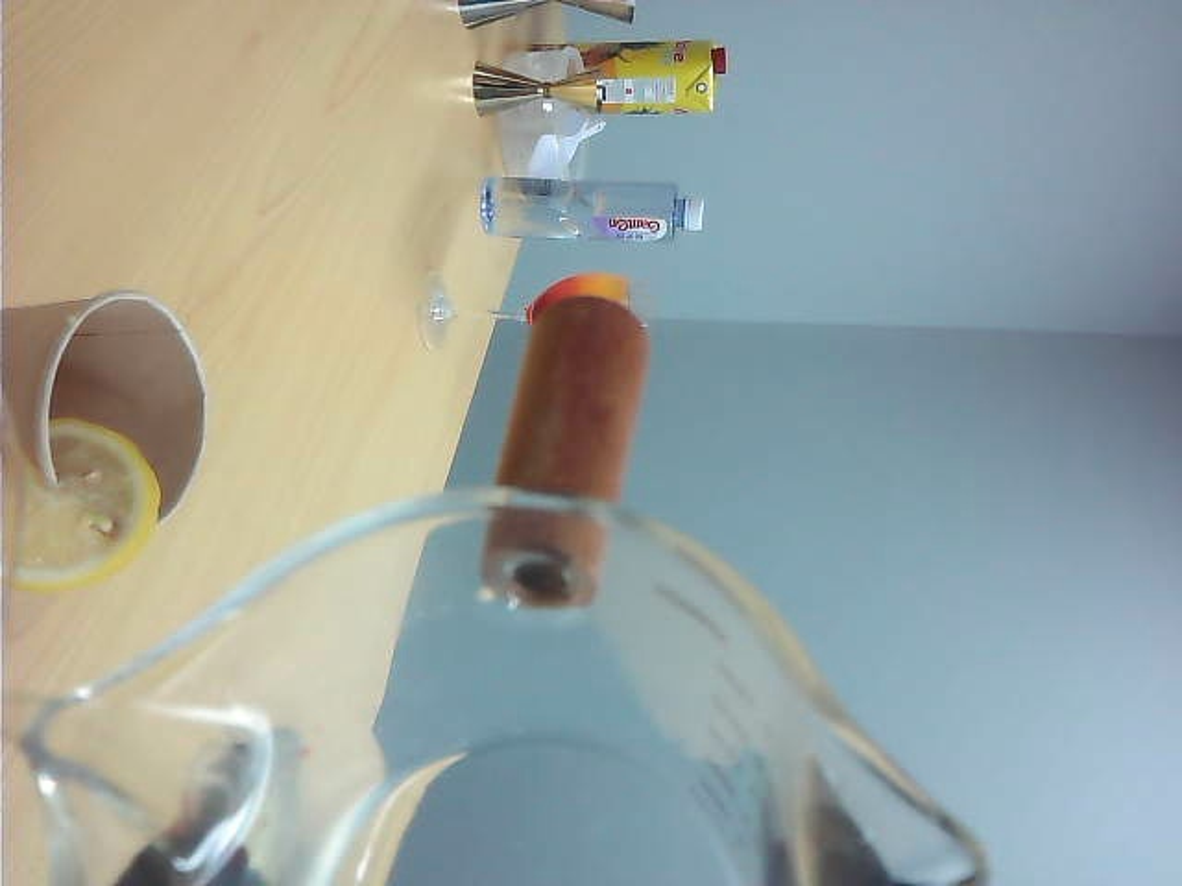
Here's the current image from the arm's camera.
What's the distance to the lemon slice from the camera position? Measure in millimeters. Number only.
237

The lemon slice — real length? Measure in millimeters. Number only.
48

